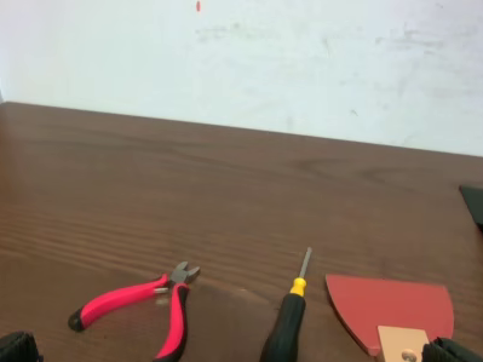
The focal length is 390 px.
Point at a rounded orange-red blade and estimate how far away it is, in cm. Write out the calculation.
Pixel: (373, 302)
Edge pixels: (338, 313), (452, 324)
Size in the image = √((452 − 338)² + (324 − 313)²) = 115 px
Actual size ≈ 8.3 cm
Distance = focal length × actual size ÷ size in the image = 390 × 8.3 ÷ 115 = 28.1 cm
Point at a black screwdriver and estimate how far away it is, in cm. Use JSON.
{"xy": [280, 351], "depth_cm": 26.3}
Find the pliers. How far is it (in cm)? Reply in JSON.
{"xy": [174, 282], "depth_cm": 32.4}
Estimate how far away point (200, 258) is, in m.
0.361
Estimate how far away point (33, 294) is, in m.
0.319
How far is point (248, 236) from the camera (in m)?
0.391
